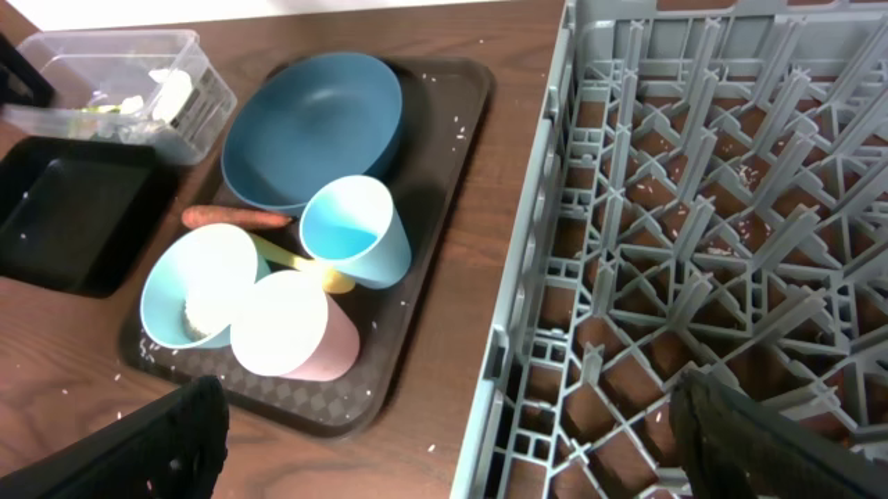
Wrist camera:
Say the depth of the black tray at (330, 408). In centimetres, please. 36.7 cm
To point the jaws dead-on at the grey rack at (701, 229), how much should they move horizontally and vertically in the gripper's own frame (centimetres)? Right: 17.1 cm and down: 4.1 cm
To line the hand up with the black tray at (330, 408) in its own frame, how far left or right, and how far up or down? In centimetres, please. Left: 9.0 cm and down: 20.1 cm
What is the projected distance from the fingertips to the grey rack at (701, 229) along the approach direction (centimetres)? 20.3 cm
